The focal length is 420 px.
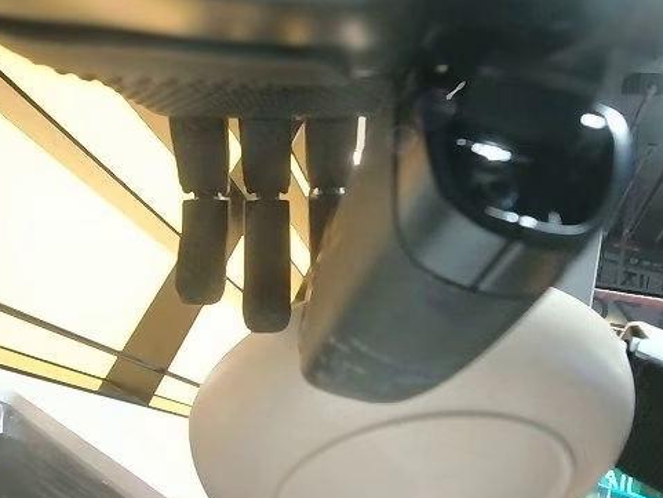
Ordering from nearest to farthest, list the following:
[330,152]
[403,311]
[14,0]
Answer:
[14,0] → [403,311] → [330,152]

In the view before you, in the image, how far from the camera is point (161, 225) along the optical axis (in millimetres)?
792

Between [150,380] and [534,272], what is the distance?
919mm

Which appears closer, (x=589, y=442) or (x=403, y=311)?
(x=403, y=311)

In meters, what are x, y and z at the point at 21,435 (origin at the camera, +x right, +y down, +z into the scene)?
(-0.330, 0.198, 0.440)

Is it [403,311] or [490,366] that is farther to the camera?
[490,366]

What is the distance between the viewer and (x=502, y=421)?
0.130m

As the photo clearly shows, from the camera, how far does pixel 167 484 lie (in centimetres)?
41.5

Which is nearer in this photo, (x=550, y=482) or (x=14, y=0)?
(x=14, y=0)

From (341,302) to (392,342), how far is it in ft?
0.040

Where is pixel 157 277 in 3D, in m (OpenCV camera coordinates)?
(-0.340, 0.057, 0.804)

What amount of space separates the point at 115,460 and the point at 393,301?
453 mm

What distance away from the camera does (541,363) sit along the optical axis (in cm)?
12.2

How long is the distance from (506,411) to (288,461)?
0.223 feet

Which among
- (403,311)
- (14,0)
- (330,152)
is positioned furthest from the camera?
(330,152)

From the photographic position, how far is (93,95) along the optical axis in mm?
600

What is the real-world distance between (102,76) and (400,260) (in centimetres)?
5.5

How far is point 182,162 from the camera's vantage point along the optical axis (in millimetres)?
120

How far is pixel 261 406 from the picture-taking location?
0.126 meters

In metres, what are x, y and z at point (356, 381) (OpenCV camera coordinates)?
(0.005, 0.031, 0.098)

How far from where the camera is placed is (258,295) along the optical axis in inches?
4.71

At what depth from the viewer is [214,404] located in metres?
0.133
